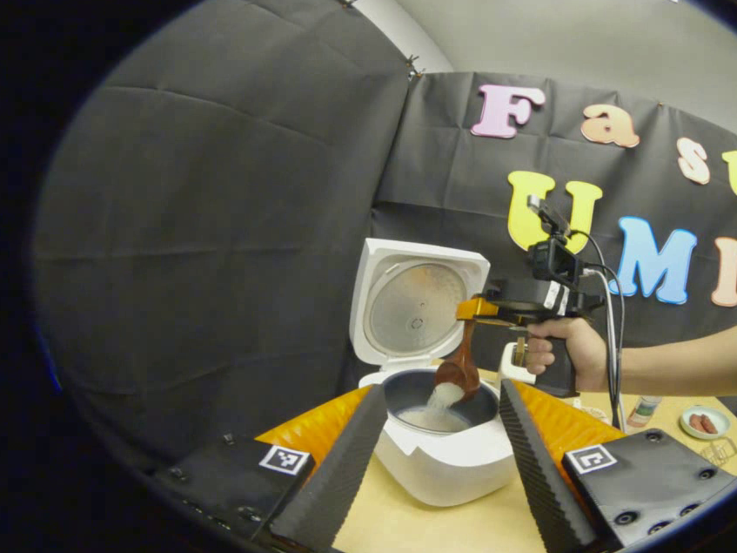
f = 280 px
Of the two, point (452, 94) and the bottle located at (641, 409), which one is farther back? point (452, 94)
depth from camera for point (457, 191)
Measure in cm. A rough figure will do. 96
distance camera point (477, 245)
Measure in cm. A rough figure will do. 93
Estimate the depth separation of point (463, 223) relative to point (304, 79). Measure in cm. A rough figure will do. 28
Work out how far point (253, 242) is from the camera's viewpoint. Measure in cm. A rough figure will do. 71
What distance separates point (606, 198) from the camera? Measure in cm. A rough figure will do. 68
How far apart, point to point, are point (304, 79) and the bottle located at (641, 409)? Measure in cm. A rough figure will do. 141
